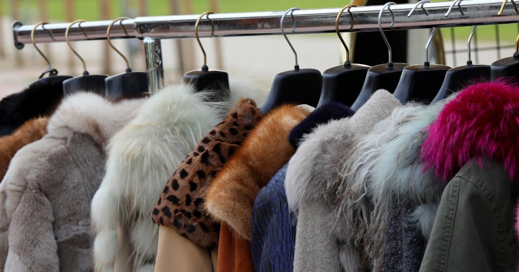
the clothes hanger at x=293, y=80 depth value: 1224 mm
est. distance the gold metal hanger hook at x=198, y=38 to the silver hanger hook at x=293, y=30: 181 mm
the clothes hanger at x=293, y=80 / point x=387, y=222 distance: 360 mm
